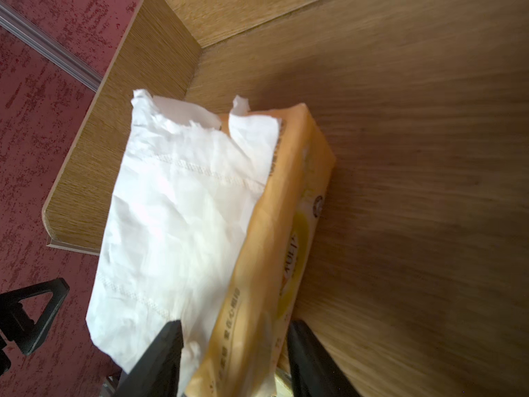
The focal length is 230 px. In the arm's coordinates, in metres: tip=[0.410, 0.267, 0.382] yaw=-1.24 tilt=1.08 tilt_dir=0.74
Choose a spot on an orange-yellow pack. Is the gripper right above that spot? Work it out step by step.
Orange-yellow pack: pixel (234, 376)
Spot straight below the gripper: (232, 334)
Gap right in the picture ≈ 0.000 m
Gap up in the picture ≈ -0.014 m
Picture right, in the arm's axes = (cos(yaw), sin(yaw)) = (cos(-1.24), sin(-1.24)) = (0.325, -0.946)
Picture up, in the arm's axes = (-sin(yaw), cos(yaw)) = (0.946, 0.325)
Move = gap right × picture right + gap up × picture up = 0.000 × (0.325, -0.946) + (-0.014) × (0.946, 0.325) = (-0.013, -0.005) m
Goal = tip + move = (0.410, 0.267) + (-0.013, -0.005) = (0.397, 0.262) m
Distance to move = √((-0.013)² + (-0.005)²) = 0.014 m
Lined up (within 0.02 m)? 0.014 < 0.02, so yes
